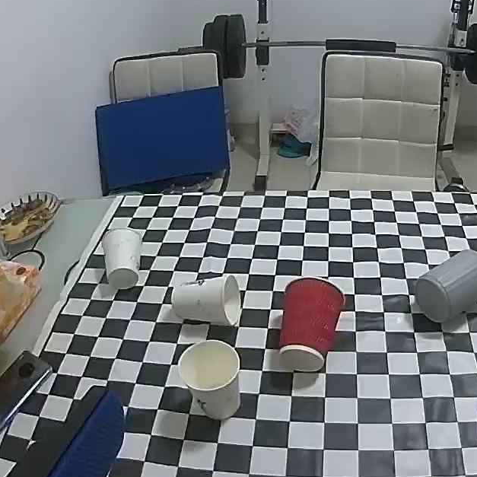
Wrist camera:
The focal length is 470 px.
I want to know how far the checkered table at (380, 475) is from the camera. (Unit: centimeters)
51.6 centimeters
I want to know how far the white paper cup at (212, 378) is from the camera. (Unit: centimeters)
54.9 centimeters
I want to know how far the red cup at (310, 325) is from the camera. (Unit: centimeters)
62.0 centimeters
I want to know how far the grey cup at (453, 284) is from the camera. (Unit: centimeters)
66.7 centimeters
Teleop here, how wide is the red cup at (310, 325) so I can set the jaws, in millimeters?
76 millimeters
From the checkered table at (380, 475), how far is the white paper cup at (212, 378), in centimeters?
23.6 centimeters
